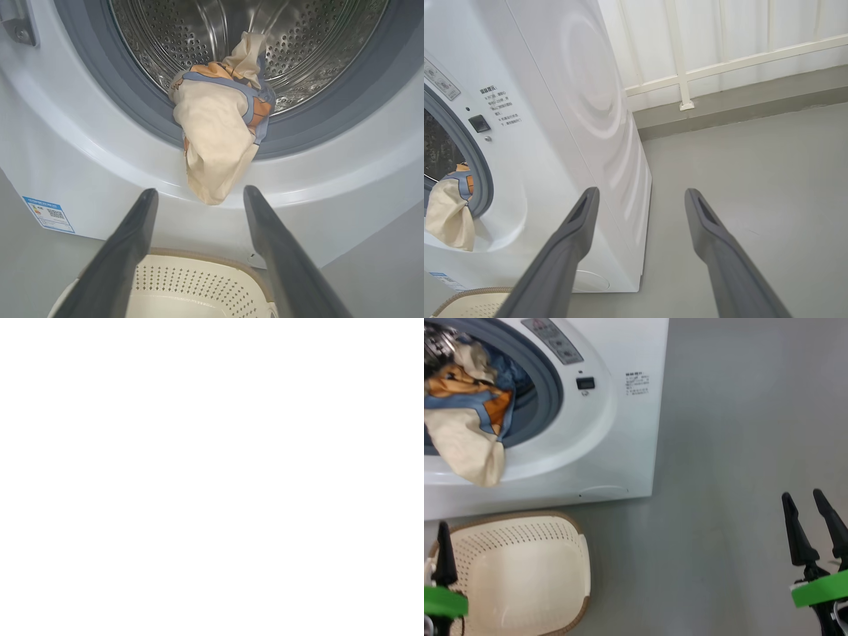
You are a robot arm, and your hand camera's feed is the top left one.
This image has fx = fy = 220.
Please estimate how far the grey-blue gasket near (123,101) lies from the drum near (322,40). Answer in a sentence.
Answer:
Taking depth into account, the grey-blue gasket near (123,101) and the drum near (322,40) are 44.9 cm apart.
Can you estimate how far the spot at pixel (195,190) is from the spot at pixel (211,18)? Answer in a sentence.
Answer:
The straight-line distance between the spot at pixel (211,18) and the spot at pixel (195,190) is 37.4 cm.
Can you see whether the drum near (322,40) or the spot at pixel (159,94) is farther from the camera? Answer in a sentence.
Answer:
When the drum near (322,40) and the spot at pixel (159,94) are compared by camera distance, the farther is the drum near (322,40).
